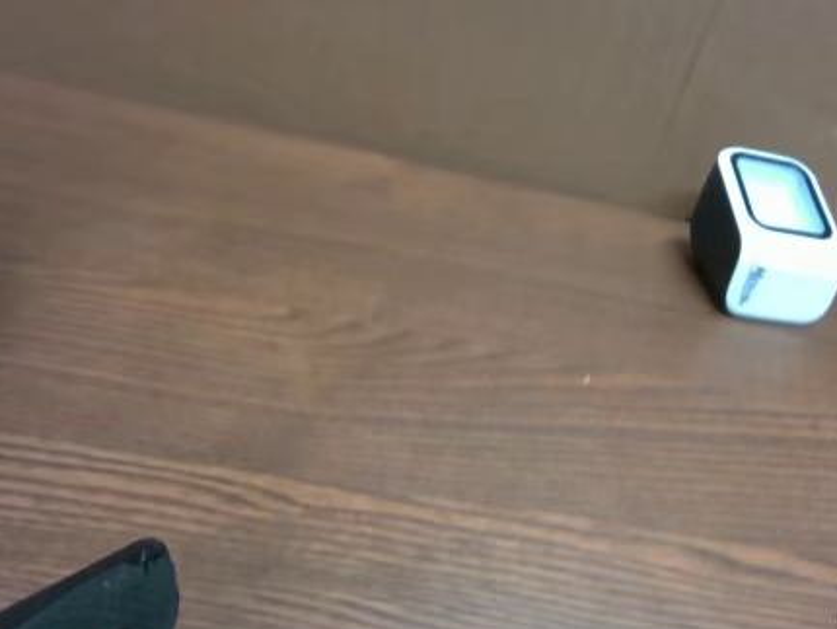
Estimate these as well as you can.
### is the white barcode scanner left of the jaws
Yes or no?
no

### What advance is still needed to bring the fingertips level with the white barcode scanner?
The white barcode scanner is 36.6 cm ahead.

